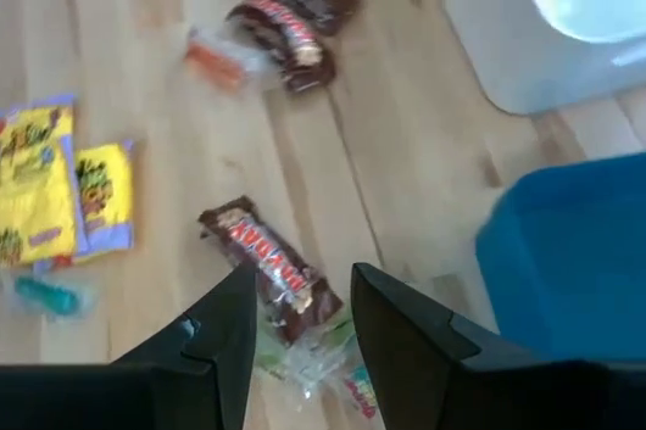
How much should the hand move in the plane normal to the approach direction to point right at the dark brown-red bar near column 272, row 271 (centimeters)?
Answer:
Left: 1.3 cm and down: 5.3 cm
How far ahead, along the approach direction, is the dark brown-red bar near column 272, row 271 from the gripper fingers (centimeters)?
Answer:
10.6 cm
